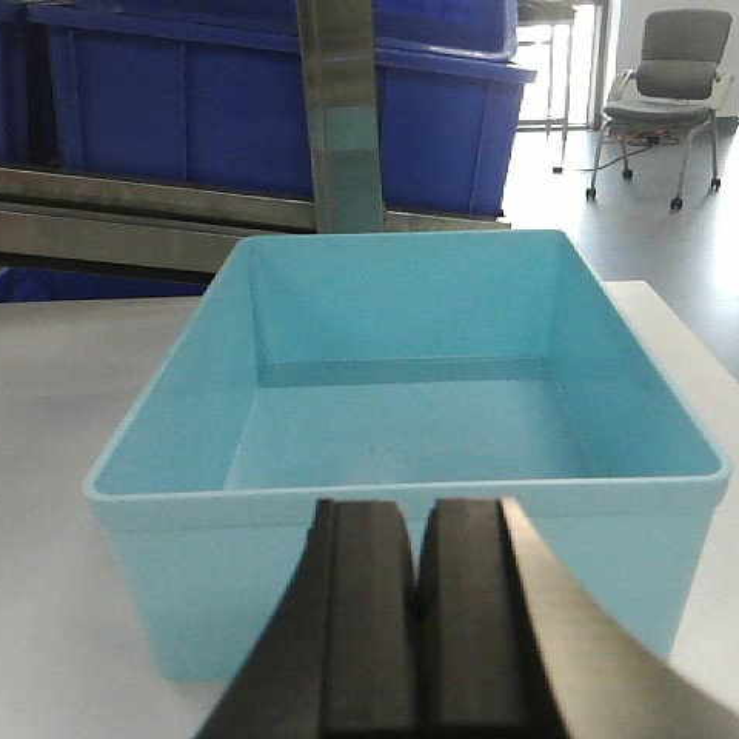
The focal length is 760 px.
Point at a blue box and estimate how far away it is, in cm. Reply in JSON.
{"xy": [414, 370], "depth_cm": 58.1}
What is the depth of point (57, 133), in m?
0.757
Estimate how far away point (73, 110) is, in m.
0.745
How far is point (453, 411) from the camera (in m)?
0.527
